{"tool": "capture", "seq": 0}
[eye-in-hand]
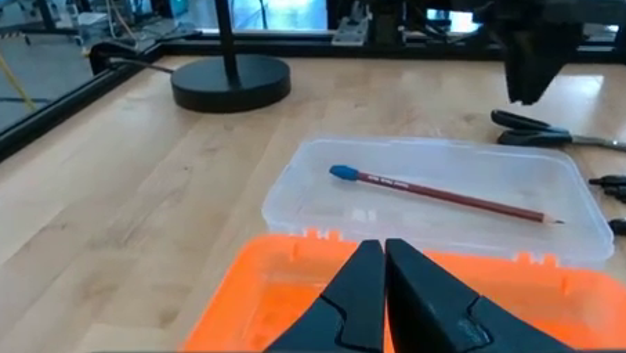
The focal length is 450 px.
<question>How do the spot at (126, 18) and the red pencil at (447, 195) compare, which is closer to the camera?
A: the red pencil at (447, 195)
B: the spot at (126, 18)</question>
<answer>A</answer>
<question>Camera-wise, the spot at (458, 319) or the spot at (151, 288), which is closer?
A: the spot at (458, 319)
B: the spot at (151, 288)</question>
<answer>A</answer>
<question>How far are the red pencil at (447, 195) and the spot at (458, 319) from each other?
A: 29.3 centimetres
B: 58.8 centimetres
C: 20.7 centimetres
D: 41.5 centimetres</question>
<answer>A</answer>
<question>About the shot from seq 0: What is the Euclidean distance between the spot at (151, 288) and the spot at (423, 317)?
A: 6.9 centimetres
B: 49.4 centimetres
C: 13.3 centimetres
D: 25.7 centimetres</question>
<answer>D</answer>
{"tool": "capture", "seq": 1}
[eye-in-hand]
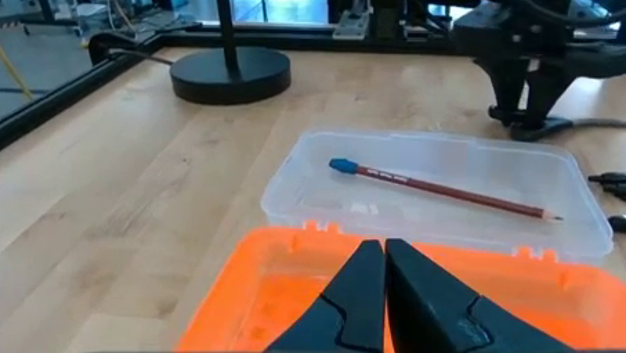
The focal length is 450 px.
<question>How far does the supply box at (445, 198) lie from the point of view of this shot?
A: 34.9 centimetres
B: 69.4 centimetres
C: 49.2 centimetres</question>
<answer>A</answer>
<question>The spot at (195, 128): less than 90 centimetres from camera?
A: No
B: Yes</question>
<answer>B</answer>
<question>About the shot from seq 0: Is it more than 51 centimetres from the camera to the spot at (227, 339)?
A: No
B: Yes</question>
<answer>A</answer>
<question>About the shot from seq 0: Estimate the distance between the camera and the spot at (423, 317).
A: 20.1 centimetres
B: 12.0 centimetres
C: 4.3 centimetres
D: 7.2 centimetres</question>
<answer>D</answer>
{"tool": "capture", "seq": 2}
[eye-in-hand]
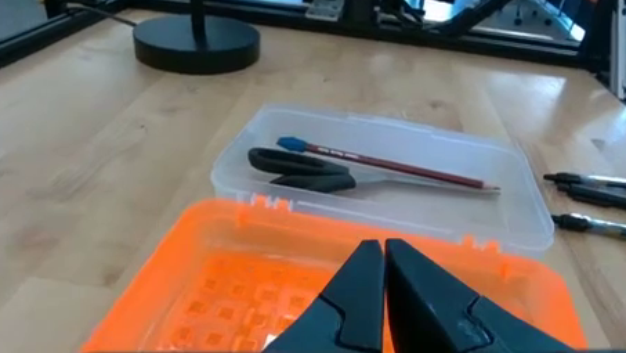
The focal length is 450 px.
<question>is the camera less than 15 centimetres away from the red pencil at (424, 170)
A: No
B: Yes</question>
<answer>A</answer>
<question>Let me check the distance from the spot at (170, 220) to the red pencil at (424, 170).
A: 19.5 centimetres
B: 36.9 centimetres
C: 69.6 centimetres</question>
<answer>A</answer>
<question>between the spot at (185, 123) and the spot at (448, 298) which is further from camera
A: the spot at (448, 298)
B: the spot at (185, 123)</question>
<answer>B</answer>
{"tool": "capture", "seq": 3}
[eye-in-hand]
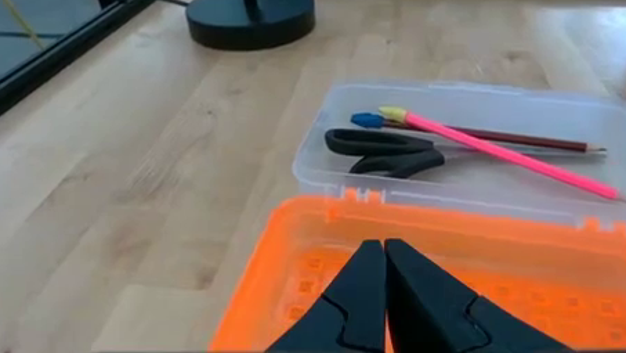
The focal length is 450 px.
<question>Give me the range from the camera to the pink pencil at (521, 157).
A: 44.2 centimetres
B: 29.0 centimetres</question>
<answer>B</answer>
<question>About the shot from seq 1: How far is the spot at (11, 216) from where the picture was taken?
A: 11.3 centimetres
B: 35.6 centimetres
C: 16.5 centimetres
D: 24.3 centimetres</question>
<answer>B</answer>
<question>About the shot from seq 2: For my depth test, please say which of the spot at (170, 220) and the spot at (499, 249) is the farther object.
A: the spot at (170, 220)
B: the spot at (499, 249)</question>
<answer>A</answer>
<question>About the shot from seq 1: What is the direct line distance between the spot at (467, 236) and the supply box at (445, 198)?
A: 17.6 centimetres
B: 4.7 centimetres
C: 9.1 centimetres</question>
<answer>B</answer>
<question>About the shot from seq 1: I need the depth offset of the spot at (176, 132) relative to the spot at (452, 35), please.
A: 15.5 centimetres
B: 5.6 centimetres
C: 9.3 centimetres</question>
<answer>C</answer>
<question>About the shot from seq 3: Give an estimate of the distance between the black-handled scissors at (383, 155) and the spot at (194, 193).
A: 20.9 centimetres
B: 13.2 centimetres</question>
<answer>B</answer>
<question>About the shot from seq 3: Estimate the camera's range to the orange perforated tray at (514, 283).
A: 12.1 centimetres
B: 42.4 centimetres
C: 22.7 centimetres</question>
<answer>C</answer>
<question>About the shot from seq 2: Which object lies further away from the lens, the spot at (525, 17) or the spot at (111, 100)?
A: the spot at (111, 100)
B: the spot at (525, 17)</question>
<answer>B</answer>
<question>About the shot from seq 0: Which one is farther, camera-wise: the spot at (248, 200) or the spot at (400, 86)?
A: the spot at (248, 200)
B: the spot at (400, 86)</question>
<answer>B</answer>
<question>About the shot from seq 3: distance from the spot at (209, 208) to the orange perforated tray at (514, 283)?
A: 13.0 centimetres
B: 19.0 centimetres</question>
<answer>B</answer>
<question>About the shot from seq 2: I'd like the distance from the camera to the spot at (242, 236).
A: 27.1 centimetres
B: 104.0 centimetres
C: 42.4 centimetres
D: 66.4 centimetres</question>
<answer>A</answer>
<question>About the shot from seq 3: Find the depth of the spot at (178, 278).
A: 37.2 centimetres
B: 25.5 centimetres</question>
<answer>B</answer>
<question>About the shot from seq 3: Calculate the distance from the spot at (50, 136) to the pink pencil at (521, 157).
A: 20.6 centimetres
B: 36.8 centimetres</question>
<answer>B</answer>
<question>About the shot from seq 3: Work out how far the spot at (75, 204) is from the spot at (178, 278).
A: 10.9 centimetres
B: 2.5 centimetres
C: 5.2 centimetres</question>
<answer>A</answer>
